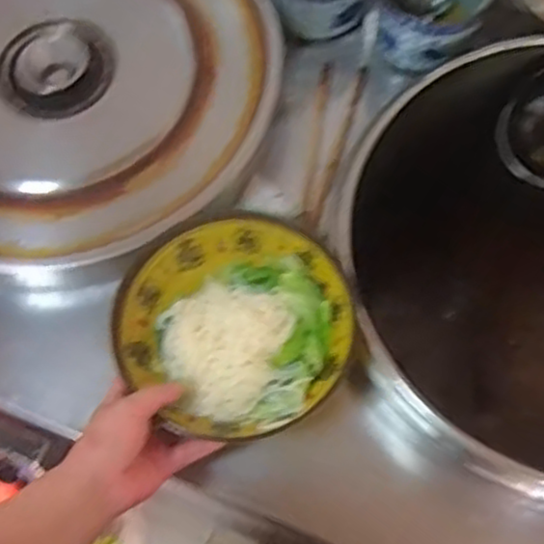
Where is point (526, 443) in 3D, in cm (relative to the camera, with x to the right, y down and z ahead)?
(34.6, 23.4, 100.7)

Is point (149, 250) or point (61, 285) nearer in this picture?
point (149, 250)

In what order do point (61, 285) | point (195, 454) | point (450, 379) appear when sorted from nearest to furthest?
1. point (195, 454)
2. point (61, 285)
3. point (450, 379)

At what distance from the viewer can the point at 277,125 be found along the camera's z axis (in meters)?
0.865

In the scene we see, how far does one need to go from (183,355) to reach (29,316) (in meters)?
0.209

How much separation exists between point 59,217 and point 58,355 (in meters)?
0.144

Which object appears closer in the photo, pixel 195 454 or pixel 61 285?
pixel 195 454

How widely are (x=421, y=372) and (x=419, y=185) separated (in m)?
0.254

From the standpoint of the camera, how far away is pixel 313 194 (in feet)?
2.678

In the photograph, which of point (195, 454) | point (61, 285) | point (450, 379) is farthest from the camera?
point (450, 379)

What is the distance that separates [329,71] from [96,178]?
0.942ft

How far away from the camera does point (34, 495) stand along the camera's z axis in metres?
0.529

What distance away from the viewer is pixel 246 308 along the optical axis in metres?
0.671

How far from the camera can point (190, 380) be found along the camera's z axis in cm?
66.1

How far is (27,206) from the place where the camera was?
74.4 cm

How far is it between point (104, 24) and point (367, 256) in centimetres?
40.3

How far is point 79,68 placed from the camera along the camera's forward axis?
0.811m

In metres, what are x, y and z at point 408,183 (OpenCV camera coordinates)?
(0.149, -0.093, 0.836)

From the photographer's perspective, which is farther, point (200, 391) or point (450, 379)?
point (450, 379)

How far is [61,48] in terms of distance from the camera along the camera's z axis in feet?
2.690

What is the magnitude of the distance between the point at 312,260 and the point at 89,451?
10.33 inches

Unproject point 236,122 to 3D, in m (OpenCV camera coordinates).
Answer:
(-0.035, -0.147, 0.775)

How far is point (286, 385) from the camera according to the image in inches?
25.81
